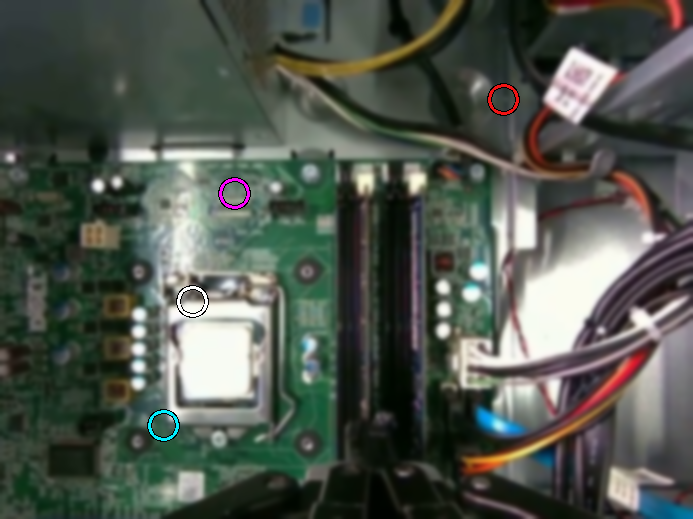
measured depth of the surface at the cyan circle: 191 millimeters
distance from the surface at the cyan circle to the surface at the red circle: 213 millimeters
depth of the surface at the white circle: 188 millimeters
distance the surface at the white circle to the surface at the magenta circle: 51 millimeters
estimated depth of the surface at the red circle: 204 millimeters
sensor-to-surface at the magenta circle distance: 195 millimeters
